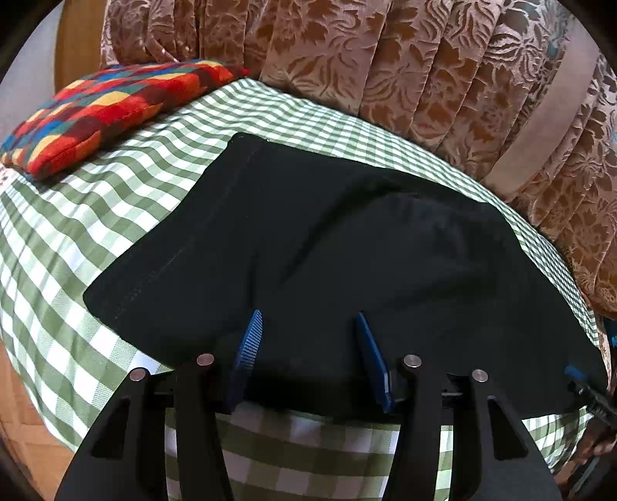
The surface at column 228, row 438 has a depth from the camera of 8.3 centimeters.
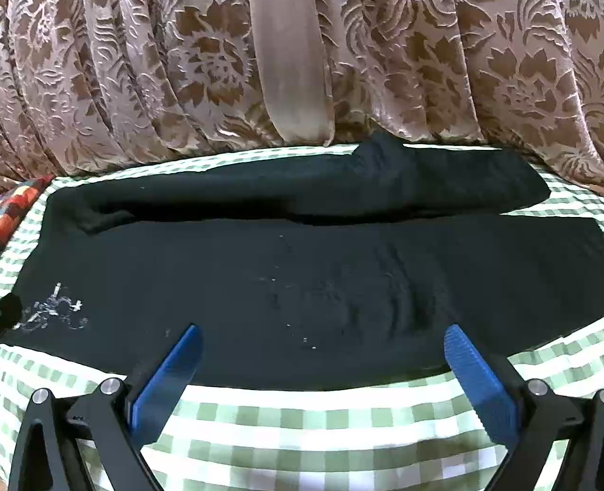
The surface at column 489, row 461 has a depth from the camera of 12.0 centimeters.
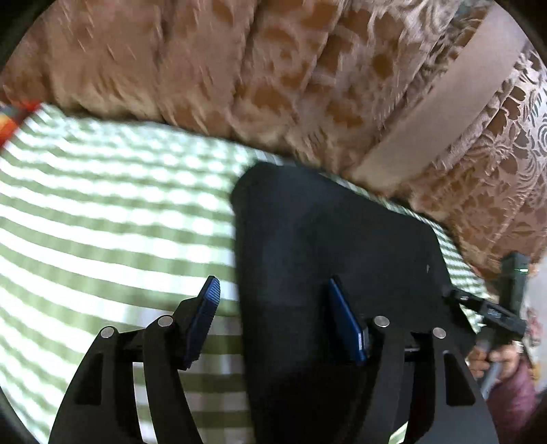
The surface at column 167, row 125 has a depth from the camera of 27.1 centimeters.
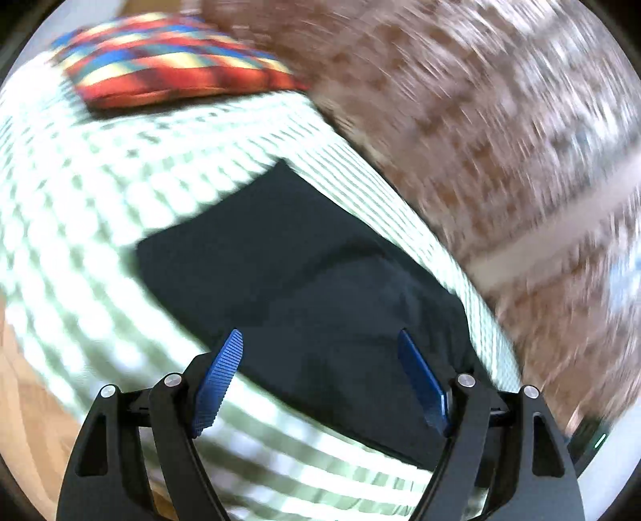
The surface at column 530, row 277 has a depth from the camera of 45.5 centimeters.
